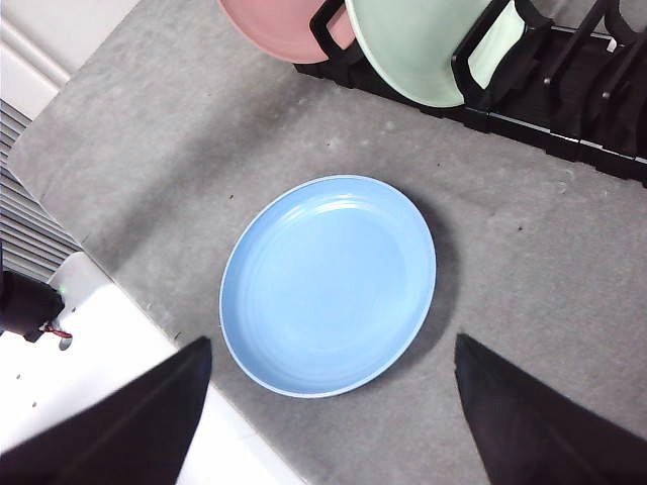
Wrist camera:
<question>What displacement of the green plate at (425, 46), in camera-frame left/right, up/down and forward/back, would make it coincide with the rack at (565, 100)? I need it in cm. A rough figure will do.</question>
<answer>Right by 10 cm; down by 6 cm; back by 3 cm</answer>
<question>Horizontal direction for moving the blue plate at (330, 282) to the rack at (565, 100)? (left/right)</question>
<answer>Right</answer>
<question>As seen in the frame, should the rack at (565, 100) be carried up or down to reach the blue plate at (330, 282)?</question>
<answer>Down</answer>
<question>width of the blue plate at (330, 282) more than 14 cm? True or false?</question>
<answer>True</answer>
